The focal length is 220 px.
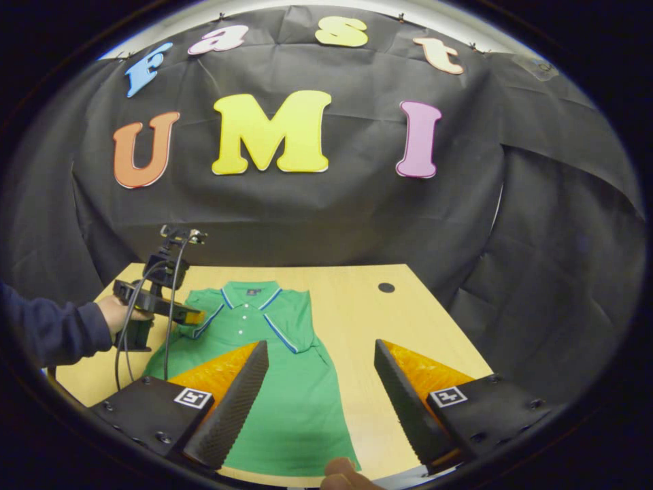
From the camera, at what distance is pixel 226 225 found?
0.642m

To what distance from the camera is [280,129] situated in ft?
1.765

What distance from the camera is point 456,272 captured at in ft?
2.729

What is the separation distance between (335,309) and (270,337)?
0.633 ft

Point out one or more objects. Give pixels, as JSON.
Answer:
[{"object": "dark sleeve", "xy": [53, 333]}]

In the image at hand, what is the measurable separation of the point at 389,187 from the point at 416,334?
0.491 meters

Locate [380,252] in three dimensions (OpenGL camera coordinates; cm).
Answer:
(19.7, -3.2, -77.4)

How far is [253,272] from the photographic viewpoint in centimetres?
70.7

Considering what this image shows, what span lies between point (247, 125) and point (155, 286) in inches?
21.16

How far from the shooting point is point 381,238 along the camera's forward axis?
2.429ft

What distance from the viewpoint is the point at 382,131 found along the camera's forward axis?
1.849 ft

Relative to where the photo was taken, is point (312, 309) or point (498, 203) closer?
point (312, 309)

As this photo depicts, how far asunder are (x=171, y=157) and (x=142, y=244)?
1.253 feet

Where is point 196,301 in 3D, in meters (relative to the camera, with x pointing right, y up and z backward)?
(-0.364, -0.177, -0.516)

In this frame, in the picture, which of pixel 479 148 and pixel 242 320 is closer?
pixel 242 320

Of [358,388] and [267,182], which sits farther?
[267,182]

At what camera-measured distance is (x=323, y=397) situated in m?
0.297

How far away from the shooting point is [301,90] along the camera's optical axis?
19.22 inches
